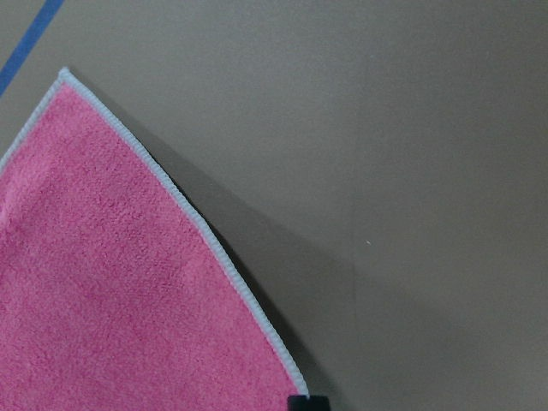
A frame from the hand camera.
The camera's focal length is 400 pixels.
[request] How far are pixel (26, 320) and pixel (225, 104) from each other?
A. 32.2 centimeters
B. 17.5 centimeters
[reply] B.
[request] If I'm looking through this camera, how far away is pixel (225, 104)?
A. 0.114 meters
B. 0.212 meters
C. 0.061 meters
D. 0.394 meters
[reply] B.
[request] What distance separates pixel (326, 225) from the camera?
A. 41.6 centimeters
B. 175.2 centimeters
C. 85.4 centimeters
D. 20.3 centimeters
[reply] D.
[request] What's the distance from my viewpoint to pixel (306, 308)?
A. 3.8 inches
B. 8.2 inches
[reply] B.
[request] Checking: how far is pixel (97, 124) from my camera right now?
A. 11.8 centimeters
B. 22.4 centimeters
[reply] B.
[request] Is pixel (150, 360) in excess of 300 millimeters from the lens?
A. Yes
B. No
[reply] B.
